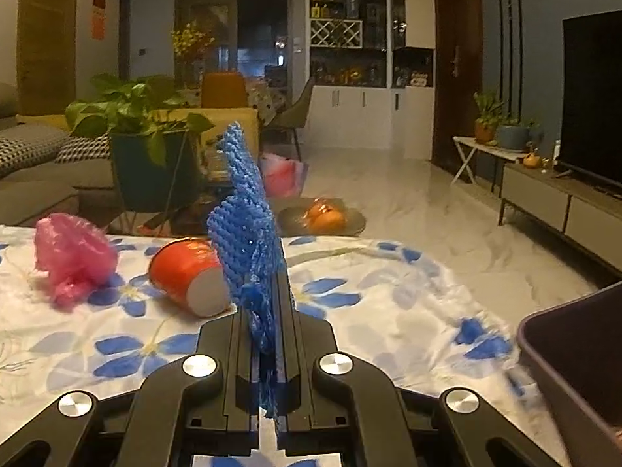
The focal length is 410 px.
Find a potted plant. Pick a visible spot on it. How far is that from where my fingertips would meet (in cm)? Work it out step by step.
Where the fingertips would meet: pixel (267, 301), depth ≈ 12.9 cm
Potted plant: pixel (151, 146), depth ≈ 63.9 cm
Ahead = object depth − fingertip depth = 63.9 − 12.9 = 51.0 cm
Right of the fingertips ≈ -18.3 cm
Down from the fingertips ≈ -10.7 cm
Total distance = √(ahead² + right² + down²) = √(51.0² + (-18.3)² + (-10.7)²) = 55.2 cm
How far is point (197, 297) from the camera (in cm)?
35.9
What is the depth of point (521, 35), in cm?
237.7
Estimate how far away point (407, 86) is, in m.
4.40
